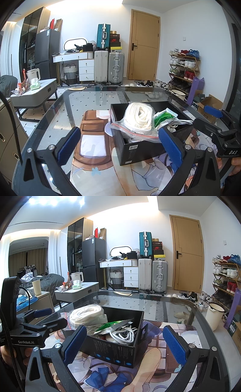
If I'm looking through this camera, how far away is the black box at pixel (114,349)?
about 0.14 meters
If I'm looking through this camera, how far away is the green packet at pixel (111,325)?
about 0.18 meters
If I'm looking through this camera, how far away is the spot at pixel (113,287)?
about 2.39 meters
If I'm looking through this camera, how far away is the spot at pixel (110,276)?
about 2.36 meters
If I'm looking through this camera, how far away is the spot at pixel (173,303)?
about 0.46 meters
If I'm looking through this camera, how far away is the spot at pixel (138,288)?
about 2.17 meters
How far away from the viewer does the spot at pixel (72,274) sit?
about 1.22 meters
